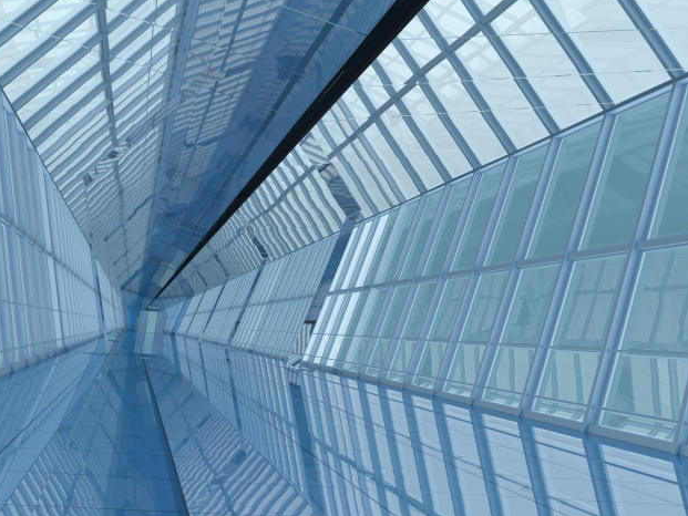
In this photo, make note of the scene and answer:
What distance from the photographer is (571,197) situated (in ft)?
121

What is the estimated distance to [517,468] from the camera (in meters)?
7.39

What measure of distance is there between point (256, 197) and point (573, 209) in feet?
63.0

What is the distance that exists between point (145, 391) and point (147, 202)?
14188 mm

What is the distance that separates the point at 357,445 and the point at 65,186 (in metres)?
18.4

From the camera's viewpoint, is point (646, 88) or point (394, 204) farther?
point (394, 204)

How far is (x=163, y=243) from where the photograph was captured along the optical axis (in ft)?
121

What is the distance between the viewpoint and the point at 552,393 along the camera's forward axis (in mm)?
33449

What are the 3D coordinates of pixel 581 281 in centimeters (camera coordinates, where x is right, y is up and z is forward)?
(866, -81, 3516)

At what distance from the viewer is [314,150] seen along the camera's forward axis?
592 inches

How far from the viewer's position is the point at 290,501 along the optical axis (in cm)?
517

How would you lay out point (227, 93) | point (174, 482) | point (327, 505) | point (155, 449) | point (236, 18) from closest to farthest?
point (327, 505) → point (174, 482) → point (155, 449) → point (236, 18) → point (227, 93)

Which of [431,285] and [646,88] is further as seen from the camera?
[431,285]

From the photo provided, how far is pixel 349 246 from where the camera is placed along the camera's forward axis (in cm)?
2612

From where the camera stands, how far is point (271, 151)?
15056 millimetres

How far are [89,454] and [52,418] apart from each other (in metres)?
2.17

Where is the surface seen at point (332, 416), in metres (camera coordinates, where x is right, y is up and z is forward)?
(-0.11, -1.65, 10.84)

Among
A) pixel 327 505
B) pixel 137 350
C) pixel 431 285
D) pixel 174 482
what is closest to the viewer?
pixel 327 505

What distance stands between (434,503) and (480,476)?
1.36 metres

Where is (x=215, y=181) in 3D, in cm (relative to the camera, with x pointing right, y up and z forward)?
(-263, 158, 1946)

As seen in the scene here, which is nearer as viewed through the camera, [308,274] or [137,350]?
[137,350]

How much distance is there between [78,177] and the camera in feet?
81.2

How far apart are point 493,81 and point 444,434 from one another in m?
4.09
